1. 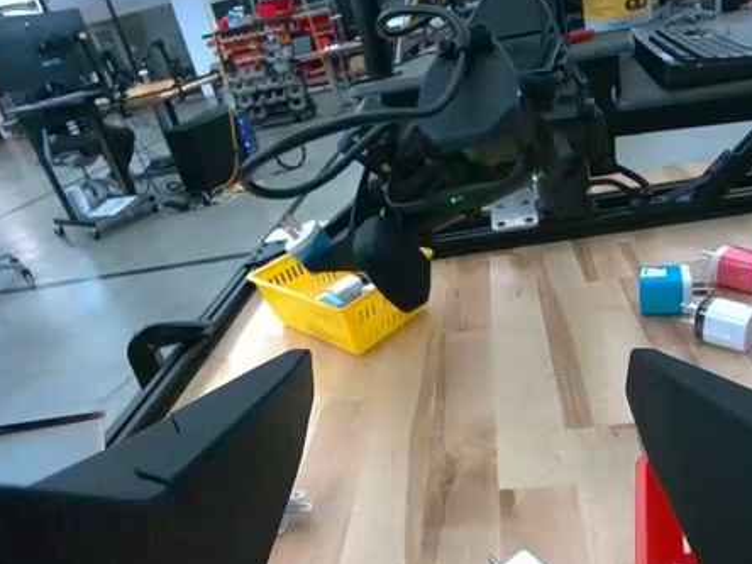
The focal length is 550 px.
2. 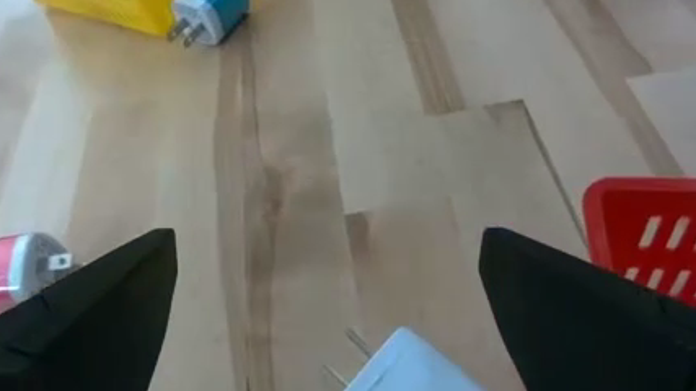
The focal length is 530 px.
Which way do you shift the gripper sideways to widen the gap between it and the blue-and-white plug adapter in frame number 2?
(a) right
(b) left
(a) right
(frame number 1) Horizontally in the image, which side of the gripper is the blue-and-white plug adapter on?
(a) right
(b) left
(a) right
